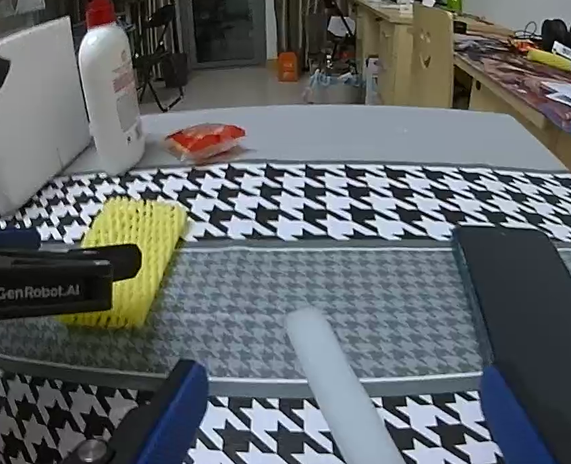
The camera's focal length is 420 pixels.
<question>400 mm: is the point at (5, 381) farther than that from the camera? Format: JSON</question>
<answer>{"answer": false}</answer>
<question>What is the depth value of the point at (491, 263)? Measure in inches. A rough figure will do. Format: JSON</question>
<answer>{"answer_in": 9}</answer>
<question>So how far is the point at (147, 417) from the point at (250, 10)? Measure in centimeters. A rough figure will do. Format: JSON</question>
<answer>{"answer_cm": 403}</answer>
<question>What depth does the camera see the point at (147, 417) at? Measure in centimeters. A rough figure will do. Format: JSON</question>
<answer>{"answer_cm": 9}</answer>
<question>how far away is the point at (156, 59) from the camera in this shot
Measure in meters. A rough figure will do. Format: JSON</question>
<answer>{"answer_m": 2.87}</answer>
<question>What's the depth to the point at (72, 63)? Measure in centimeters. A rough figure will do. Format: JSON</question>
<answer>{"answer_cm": 40}</answer>
